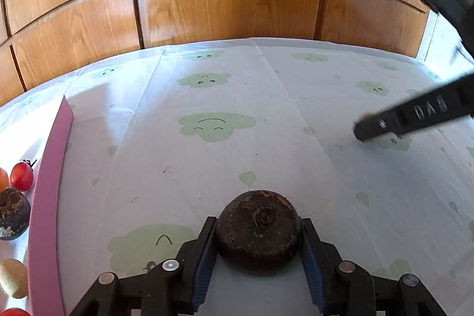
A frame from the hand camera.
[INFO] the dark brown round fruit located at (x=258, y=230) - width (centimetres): 4.0
